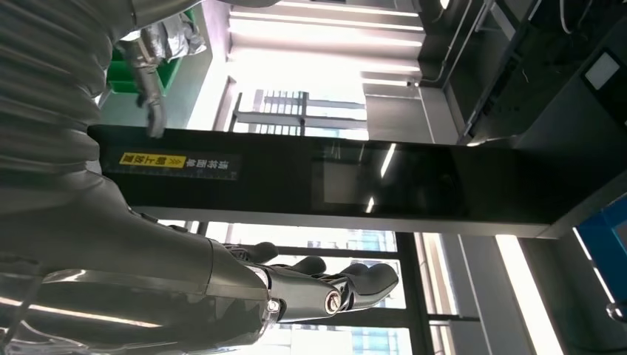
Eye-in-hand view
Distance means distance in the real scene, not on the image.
Measured point to point, the point at (262,160) and the point at (318,202) are 103 millimeters apart.
The point at (190,189) appears at a camera distance of 424 millimeters.
The point at (342,186) has a depth from the camera of 445 millimeters.
The distance between the camera and the point at (296,211) comes out to 418 millimeters.
From the lens, the point at (262,160) is about 458 millimeters away.
Relative to the camera, the point at (529,205) sits at a depth of 450 millimeters.
The z-distance from the camera to the point at (318,202) is 428 millimeters.
